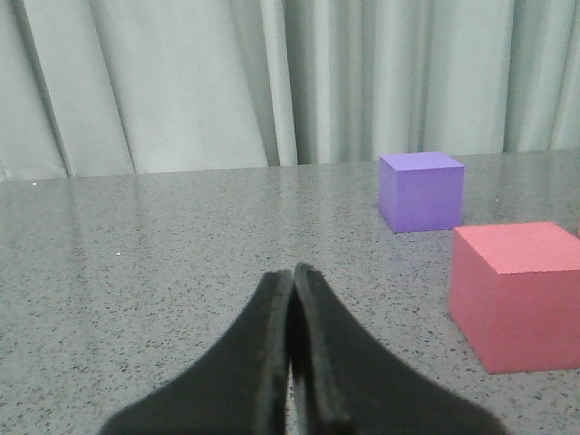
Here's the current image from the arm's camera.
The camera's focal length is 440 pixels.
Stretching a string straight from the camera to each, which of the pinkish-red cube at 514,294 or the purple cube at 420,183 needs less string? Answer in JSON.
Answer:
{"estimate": "the pinkish-red cube"}
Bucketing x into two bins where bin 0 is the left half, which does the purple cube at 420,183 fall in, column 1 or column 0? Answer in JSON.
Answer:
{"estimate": "column 1"}
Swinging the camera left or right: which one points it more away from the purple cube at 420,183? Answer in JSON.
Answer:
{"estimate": "left"}
